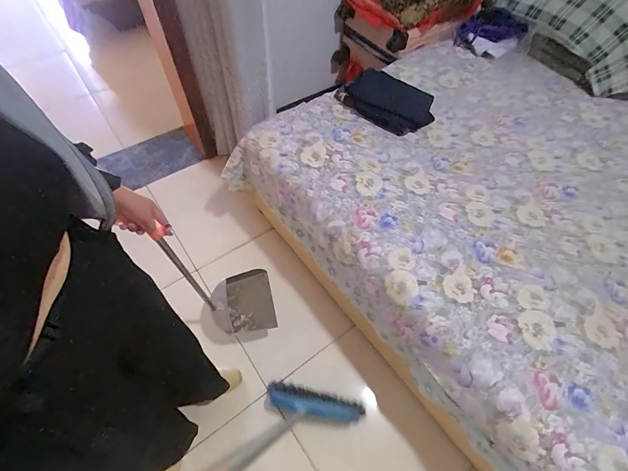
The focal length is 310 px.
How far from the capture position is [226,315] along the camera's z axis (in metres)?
1.176

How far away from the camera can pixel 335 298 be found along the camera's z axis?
134.1cm

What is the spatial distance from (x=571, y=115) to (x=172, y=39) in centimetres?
161.0

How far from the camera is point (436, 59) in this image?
1427 mm

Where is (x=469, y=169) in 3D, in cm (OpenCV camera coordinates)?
(55.8, -23.7, 113.3)

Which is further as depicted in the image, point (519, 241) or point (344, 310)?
point (344, 310)

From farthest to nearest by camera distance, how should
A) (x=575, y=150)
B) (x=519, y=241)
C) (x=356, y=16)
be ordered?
(x=356, y=16), (x=575, y=150), (x=519, y=241)

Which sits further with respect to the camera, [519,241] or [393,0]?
[393,0]

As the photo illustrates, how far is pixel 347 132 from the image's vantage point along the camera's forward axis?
1.167m

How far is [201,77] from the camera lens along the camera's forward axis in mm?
1430

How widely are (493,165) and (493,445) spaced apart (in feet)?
2.935

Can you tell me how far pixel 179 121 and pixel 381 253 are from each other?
1997 mm

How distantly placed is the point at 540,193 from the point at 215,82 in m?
1.349

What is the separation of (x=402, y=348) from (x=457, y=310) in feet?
0.705

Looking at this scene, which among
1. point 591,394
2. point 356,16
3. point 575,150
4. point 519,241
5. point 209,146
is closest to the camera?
point 591,394

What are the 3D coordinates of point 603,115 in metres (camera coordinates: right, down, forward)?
(1.216, -0.506, 1.321)

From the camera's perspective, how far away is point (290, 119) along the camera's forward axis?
1191mm

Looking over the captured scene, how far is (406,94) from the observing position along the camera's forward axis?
1182 mm

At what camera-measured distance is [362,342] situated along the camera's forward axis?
127.1 centimetres

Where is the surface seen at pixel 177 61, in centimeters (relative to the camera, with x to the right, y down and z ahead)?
(-55.5, -70.5, 127.5)

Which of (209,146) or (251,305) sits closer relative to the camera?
(251,305)

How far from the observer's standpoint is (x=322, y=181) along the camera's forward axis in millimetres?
1057

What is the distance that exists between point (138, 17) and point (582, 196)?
252.9cm
